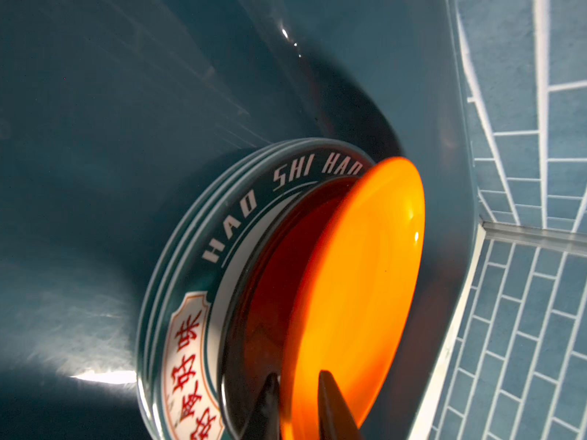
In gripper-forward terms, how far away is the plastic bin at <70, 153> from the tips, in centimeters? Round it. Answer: approx. 2 centimeters
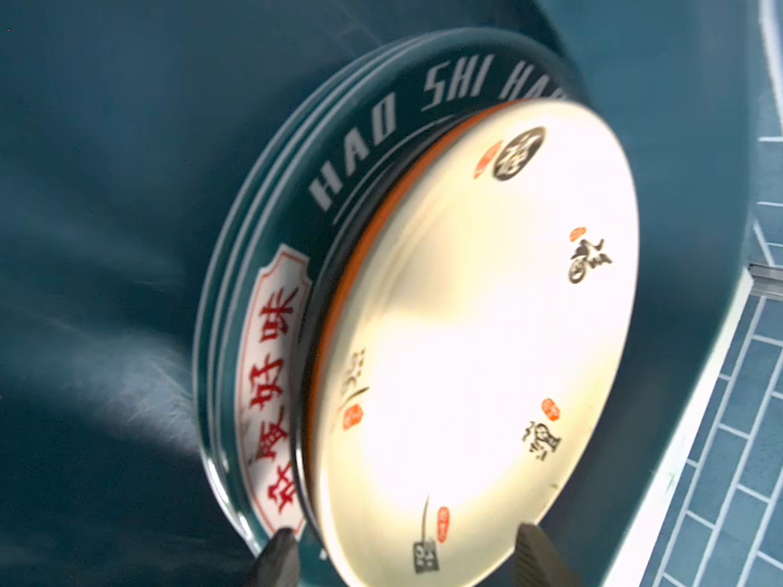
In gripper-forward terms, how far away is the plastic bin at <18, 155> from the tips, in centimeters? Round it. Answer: approx. 2 centimeters
